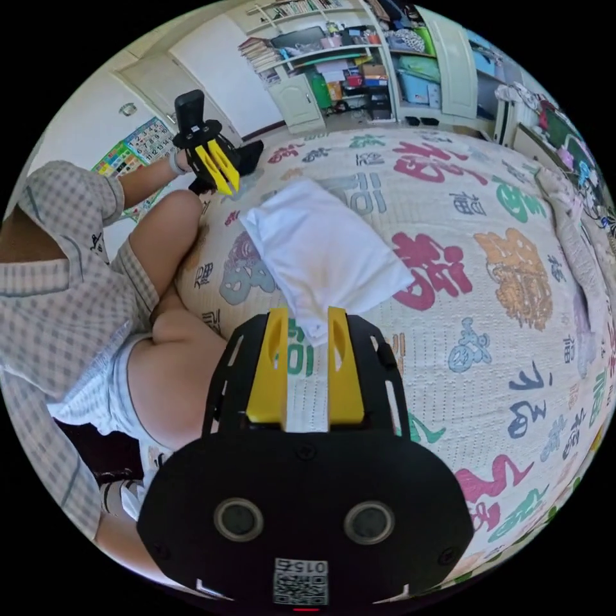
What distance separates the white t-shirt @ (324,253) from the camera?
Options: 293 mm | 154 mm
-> 293 mm
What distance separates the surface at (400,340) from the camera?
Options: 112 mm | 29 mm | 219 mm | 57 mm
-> 219 mm
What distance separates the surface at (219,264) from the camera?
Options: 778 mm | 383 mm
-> 383 mm
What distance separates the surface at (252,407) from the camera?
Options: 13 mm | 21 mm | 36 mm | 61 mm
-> 61 mm
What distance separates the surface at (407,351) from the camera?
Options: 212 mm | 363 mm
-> 212 mm
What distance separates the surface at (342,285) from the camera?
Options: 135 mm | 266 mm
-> 266 mm
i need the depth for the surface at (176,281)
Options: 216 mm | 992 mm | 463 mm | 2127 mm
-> 463 mm
